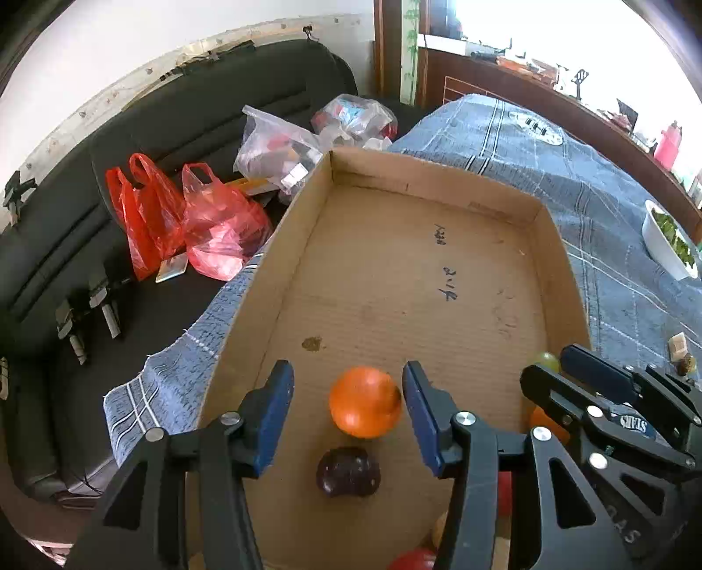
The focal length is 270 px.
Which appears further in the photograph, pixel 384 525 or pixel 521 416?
pixel 521 416

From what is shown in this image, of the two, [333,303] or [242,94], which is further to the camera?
[242,94]

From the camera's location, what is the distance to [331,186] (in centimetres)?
21.8

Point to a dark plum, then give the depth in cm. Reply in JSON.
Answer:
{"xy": [349, 472], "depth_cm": 9.9}

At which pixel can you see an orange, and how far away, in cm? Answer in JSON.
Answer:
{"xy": [365, 401], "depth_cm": 10.6}

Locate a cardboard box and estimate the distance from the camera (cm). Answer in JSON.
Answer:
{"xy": [430, 175], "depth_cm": 20.6}

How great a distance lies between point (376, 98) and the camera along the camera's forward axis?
100.9 cm

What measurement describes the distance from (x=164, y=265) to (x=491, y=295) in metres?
0.79

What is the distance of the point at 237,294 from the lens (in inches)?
7.17

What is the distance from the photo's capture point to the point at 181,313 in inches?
22.34

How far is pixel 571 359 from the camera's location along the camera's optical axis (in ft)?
0.38

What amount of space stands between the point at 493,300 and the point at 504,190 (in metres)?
0.10

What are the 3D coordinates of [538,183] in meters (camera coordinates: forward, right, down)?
(0.236, 0.220, -0.132)

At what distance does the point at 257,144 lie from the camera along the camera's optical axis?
0.65 metres

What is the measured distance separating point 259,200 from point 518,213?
66.5 centimetres

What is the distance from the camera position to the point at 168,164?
618mm

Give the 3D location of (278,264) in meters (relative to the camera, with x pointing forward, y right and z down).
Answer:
(0.153, -0.040, -0.019)

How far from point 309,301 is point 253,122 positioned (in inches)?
28.50

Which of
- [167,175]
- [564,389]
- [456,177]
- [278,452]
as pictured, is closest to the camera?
[564,389]

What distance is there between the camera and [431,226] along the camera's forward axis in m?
0.20
